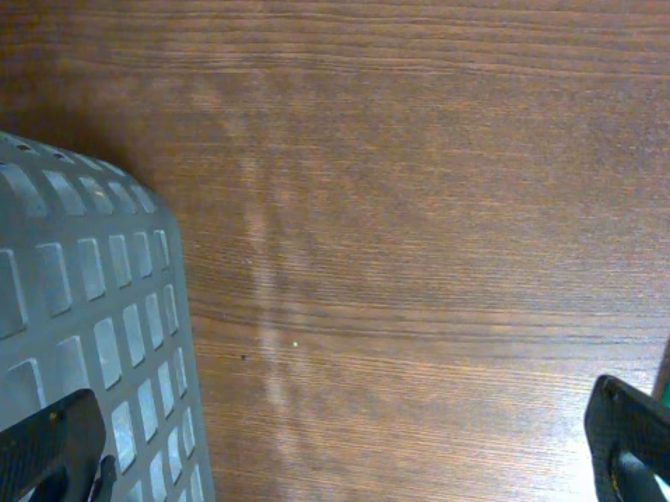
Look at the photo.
Prompt: Would you say the grey perforated basket located at (11, 280) is less than 8 centimeters from the gripper's fingertips?
A) Yes B) No
Response: B

